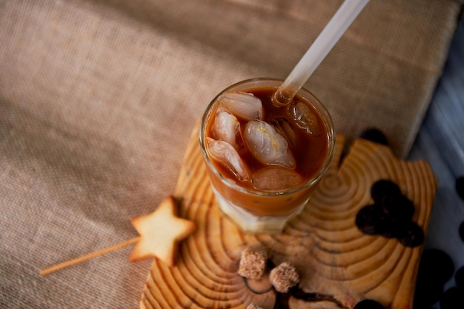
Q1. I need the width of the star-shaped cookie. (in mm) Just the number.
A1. 49

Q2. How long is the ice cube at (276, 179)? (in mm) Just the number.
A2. 31

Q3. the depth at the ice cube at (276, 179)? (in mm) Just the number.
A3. 395

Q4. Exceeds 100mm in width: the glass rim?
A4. No

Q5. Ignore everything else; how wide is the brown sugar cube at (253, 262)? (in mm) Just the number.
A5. 18

